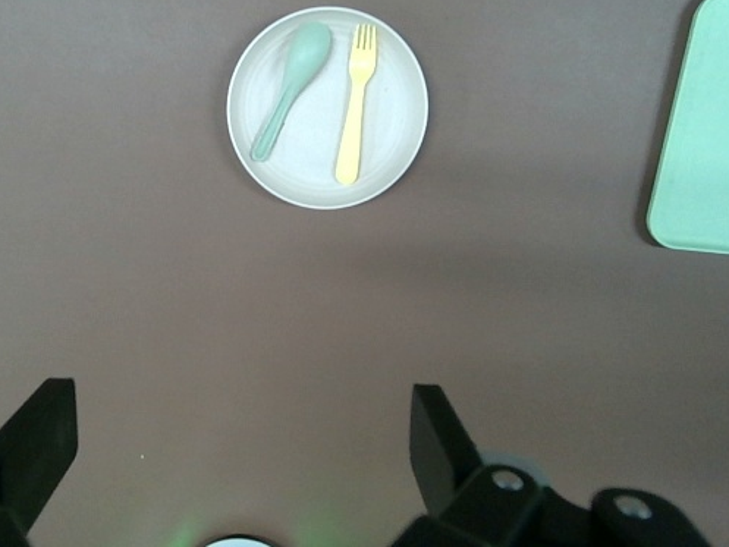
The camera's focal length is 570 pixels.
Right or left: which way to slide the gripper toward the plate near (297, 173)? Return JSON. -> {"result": "right"}
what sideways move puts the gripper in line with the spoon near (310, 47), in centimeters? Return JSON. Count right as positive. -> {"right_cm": 3.8}
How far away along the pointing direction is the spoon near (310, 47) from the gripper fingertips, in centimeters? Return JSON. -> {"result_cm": 40.3}
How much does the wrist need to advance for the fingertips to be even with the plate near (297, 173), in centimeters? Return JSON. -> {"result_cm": 43.8}
